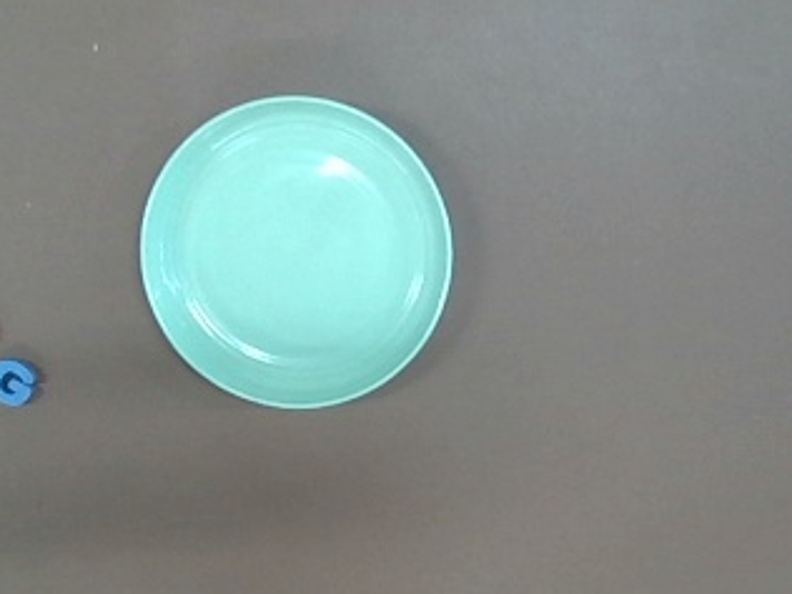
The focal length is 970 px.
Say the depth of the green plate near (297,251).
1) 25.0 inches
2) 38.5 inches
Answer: 1
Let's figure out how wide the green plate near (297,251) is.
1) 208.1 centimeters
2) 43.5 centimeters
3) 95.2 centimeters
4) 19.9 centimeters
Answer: 4
